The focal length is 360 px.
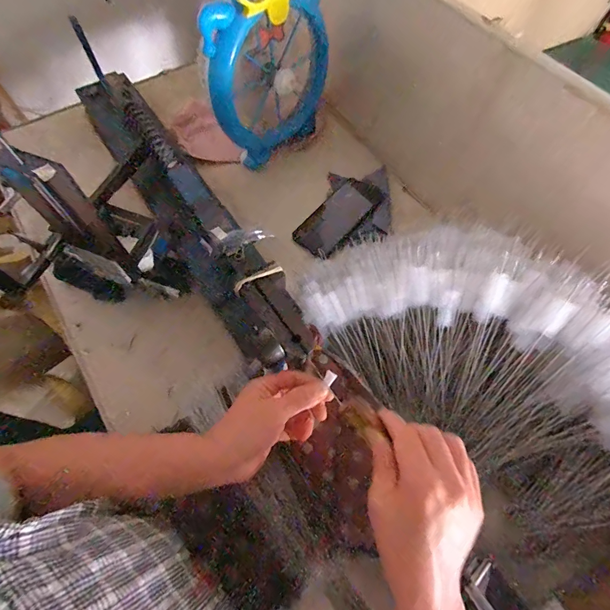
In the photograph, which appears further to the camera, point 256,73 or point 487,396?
point 256,73

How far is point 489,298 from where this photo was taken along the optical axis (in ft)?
1.24

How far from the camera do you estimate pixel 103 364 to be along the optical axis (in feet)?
1.70

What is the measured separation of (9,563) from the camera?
0.20 metres

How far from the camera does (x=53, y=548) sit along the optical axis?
0.729 feet

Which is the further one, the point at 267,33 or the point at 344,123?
the point at 344,123

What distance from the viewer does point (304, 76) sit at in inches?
24.85

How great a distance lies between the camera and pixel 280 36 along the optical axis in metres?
0.54

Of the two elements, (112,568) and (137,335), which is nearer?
(112,568)

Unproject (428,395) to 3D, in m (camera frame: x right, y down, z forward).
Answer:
(0.157, 0.115, 0.458)

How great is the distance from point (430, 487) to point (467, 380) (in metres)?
0.22

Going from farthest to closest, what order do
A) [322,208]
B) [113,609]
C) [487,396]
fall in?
[322,208] → [487,396] → [113,609]

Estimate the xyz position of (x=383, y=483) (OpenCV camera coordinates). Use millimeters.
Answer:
(59, 134, 272)

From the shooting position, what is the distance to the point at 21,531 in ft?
0.70

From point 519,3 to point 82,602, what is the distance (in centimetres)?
257.0

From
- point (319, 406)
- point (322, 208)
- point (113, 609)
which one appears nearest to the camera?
point (113, 609)

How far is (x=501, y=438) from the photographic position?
42.8cm

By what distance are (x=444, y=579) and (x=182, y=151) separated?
721 millimetres

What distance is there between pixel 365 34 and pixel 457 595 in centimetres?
76.7

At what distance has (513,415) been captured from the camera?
41.8cm

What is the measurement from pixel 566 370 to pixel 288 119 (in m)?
0.59

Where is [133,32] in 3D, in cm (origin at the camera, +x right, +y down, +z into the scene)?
(-49.1, -78.2, 103.2)

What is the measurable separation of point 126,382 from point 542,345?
52.7 cm
